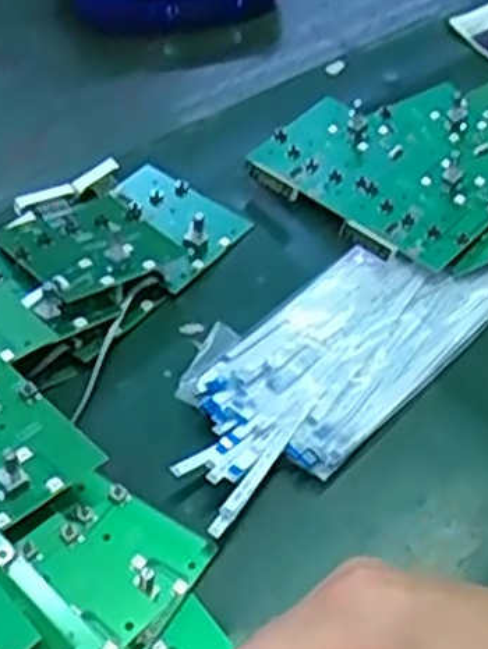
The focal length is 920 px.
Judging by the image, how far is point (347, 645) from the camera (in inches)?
7.96

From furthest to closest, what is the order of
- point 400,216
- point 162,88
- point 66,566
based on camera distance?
point 162,88 → point 400,216 → point 66,566

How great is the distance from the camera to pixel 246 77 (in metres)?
0.675

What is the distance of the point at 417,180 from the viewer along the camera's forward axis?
564mm

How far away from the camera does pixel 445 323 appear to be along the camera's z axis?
1.640 feet

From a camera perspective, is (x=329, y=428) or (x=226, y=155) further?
(x=226, y=155)

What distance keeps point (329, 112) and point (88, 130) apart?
0.527 feet

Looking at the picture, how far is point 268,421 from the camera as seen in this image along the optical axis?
0.442 metres

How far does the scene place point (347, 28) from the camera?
2.419 feet

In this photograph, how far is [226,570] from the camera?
0.409 metres

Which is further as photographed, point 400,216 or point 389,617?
point 400,216

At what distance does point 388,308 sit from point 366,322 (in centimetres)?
1.9

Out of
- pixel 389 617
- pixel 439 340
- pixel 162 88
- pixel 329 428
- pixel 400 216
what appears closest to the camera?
pixel 389 617

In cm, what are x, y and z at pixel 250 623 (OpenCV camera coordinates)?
(0.3, 12.7, 39.3)

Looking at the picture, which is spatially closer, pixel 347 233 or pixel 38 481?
pixel 38 481

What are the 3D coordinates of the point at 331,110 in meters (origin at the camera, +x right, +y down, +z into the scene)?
(0.058, -0.143, 0.612)

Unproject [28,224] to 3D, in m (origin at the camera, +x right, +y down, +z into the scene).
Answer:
(-0.118, -0.055, 0.520)

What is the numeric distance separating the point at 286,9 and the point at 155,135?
0.759ft

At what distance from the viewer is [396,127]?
0.611m

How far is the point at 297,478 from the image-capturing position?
17.30 inches

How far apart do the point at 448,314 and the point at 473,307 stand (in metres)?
0.015

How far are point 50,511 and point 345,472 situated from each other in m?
0.136
